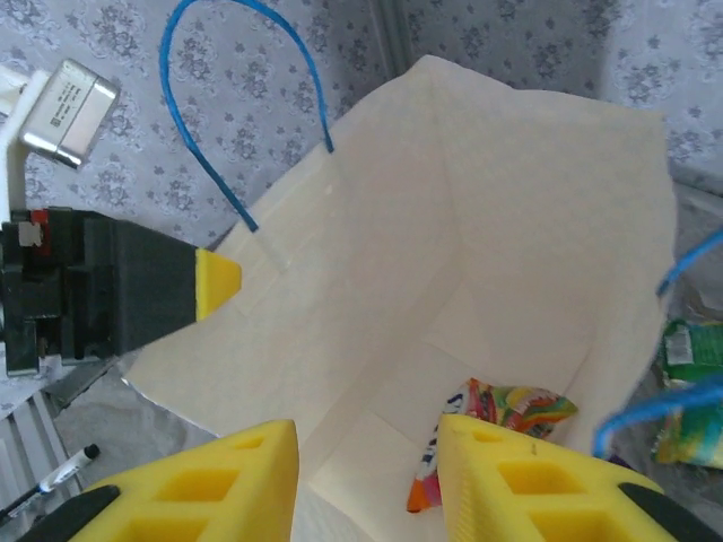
* **lens-to-point (x=530, y=478) distance:** 7 centimeters
* **distance camera to point (x=407, y=294):** 42 centimeters
* **spatial distance point (x=381, y=147) to point (x=523, y=239):** 15 centimeters
* **closer one (point (x=523, y=239), point (x=381, y=147)):** Point (x=381, y=147)
* **straight-line distance point (x=66, y=308) to point (x=407, y=294):** 29 centimeters
* **point (x=459, y=121) z distance from camera:** 31 centimeters
